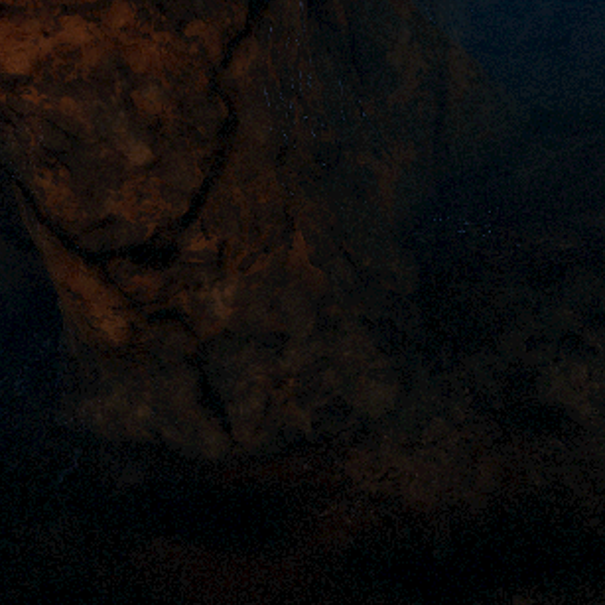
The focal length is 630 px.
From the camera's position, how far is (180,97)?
9.70ft

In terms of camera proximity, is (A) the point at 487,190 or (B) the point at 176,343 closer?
(B) the point at 176,343

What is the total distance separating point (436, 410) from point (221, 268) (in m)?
1.31

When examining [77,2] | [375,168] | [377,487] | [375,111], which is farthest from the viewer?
[375,111]

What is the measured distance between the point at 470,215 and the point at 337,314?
2.05 m

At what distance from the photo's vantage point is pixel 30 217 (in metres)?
3.29

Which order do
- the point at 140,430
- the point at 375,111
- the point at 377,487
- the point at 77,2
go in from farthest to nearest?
the point at 375,111 > the point at 140,430 > the point at 377,487 > the point at 77,2

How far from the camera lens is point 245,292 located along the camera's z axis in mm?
3179

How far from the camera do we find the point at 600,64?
6851mm

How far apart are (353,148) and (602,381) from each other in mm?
2433

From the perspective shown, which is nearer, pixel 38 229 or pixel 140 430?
pixel 38 229

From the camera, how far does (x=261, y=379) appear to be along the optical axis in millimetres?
3302

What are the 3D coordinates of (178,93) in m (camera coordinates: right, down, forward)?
(-0.58, -0.97, 2.95)

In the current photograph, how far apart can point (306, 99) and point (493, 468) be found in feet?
8.51

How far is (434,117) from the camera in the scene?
537 centimetres

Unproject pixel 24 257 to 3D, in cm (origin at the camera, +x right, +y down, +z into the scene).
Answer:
(-228, -37, 513)

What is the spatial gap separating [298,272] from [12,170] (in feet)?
5.17

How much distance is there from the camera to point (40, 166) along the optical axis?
299 cm

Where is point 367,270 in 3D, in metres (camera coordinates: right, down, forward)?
(0.36, -0.17, 3.57)

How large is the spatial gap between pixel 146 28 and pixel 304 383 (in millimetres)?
1849

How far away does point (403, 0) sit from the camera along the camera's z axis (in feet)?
17.2

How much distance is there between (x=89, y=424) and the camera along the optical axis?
374 centimetres

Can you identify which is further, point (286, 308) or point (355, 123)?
point (355, 123)
